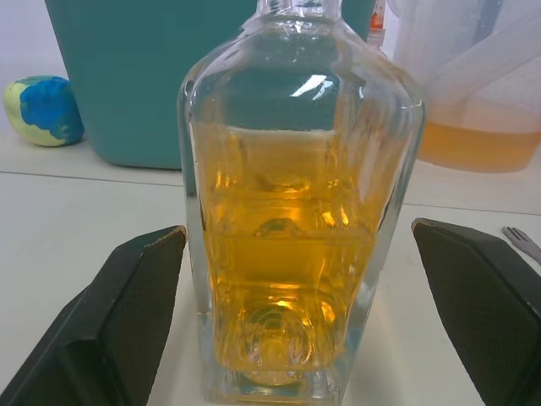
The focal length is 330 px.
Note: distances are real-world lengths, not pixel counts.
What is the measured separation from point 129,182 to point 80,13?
0.405 feet

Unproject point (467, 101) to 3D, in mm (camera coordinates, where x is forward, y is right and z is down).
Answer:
(301, 179, -92)

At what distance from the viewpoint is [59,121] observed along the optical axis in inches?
11.74

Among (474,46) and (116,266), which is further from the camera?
(474,46)

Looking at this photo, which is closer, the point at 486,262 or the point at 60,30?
the point at 486,262

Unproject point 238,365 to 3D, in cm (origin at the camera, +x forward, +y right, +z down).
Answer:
(10.4, -1.0, 5.1)

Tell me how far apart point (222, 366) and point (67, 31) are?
0.247 metres

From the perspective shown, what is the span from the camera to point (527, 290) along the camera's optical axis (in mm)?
60

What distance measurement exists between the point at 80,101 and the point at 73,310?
9.60 inches

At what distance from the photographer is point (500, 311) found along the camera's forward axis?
64 mm

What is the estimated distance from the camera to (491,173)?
346mm

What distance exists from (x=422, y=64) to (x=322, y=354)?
300 mm

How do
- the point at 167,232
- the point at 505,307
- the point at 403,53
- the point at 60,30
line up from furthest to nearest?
the point at 403,53 > the point at 60,30 > the point at 167,232 > the point at 505,307

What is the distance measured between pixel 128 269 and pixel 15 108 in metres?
0.311

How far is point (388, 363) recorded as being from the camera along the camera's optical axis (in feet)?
0.474

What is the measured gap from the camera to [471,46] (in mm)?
282

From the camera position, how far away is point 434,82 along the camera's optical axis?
30.7cm

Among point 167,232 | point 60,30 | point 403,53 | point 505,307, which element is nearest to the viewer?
point 505,307

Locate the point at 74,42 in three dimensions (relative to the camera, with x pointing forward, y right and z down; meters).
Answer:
(0.234, -0.139, -0.113)

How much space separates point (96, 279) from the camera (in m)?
0.065

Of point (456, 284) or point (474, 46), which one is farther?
point (474, 46)

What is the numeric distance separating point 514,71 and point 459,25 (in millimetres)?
61

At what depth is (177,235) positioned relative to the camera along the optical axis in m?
0.094
